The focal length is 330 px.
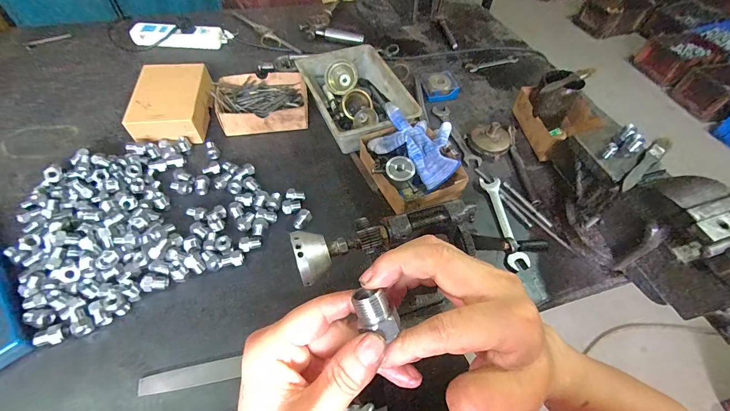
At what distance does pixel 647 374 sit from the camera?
1.075 m

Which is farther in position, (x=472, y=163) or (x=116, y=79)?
(x=116, y=79)

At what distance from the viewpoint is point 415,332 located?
0.175m

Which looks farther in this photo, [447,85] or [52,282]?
[447,85]

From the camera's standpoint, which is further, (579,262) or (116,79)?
(116,79)

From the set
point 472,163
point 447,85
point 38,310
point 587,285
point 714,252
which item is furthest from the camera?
point 447,85

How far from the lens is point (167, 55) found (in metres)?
0.811

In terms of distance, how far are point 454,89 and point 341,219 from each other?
0.406m

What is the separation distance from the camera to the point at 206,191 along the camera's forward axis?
22.01 inches

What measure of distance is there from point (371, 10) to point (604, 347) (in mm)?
1314

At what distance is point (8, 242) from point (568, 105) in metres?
0.978

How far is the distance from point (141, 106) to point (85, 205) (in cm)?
19.4

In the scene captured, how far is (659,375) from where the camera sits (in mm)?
1062

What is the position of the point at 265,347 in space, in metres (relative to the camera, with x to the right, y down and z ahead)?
(-0.053, 0.077, 0.181)

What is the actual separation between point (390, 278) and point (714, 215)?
453 millimetres

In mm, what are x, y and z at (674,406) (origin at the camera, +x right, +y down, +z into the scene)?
(255, 166, 275)

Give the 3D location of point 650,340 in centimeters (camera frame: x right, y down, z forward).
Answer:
(91.5, 43.0, 107.0)

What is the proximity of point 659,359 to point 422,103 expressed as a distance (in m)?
1.129

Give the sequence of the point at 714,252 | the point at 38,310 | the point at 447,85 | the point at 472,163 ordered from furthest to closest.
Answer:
1. the point at 447,85
2. the point at 472,163
3. the point at 38,310
4. the point at 714,252

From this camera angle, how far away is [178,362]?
0.408 m

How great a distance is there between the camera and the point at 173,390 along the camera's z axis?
388 mm

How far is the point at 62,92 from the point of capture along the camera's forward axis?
2.288 ft

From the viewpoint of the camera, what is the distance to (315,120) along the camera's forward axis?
2.267 feet
